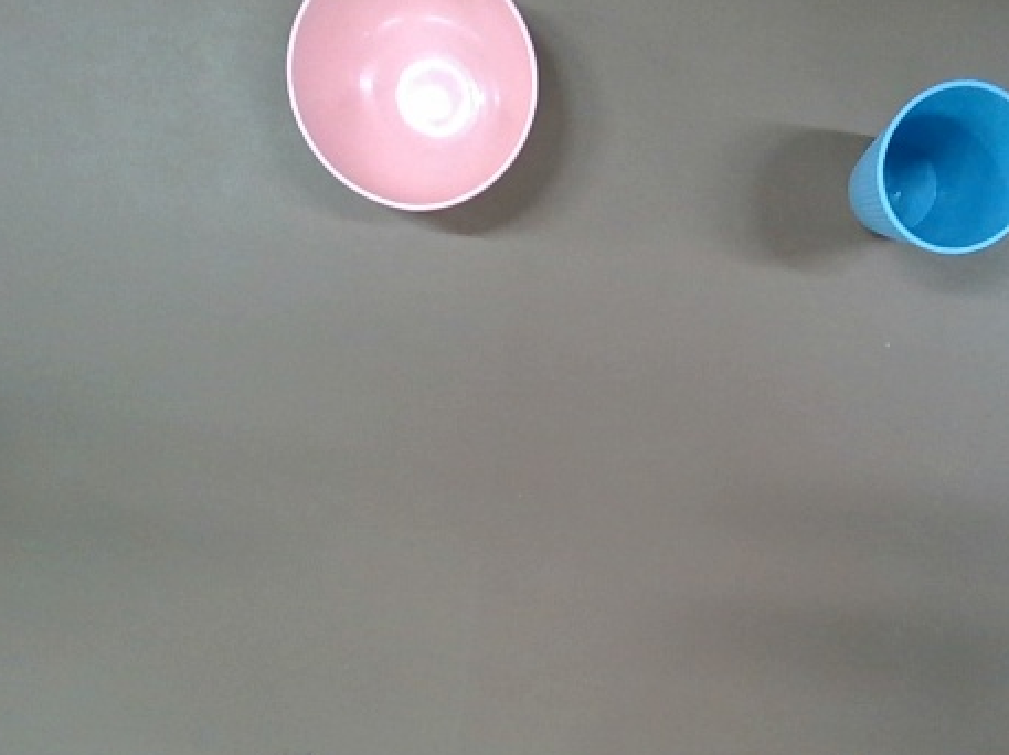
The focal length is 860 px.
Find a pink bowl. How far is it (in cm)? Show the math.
Location: (411, 58)
Edges: (288, 76), (535, 76)
Span in pixels = 535 - 288 = 247 px
Physical span: about 13.4 cm
Distance from the camera = focal length * physical span / span in pixels = 860 * 13.4 / 247 = 46.7 cm
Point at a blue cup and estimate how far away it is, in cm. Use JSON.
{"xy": [946, 182], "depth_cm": 51.7}
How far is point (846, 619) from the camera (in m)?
0.593
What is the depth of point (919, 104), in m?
0.442
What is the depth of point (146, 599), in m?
0.582
